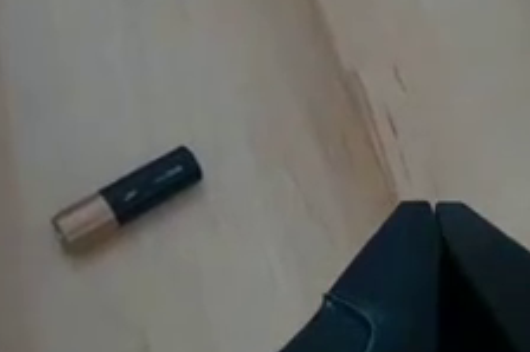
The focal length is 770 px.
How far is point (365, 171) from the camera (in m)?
0.283
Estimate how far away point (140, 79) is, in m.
0.286
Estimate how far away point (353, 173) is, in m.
0.281
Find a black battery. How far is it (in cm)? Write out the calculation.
Pixel: (128, 197)
Opposite edges: (57, 238), (196, 163)
Size in the image = √((196 - 57)² + (238 - 163)²) = 158 px
Real size ≈ 4.9 cm
Depth = focal length · real size / size in the image = 770 · 4.9 / 158 = 23.9 cm
